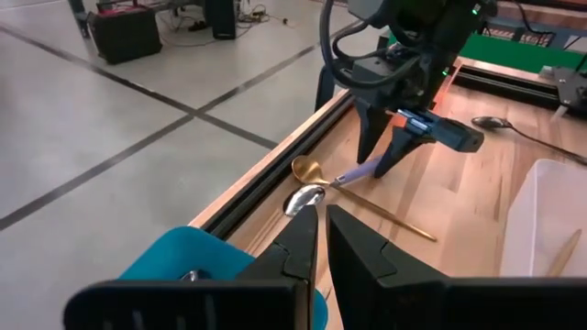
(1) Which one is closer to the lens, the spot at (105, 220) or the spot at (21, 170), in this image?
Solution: The spot at (105, 220).
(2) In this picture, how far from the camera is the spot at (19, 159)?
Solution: 1.6 metres.
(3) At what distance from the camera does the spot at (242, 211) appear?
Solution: 0.3 metres.
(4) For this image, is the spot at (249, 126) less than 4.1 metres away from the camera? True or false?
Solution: True.
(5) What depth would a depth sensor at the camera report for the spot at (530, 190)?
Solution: 0.3 metres.
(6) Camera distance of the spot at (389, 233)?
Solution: 0.3 metres.
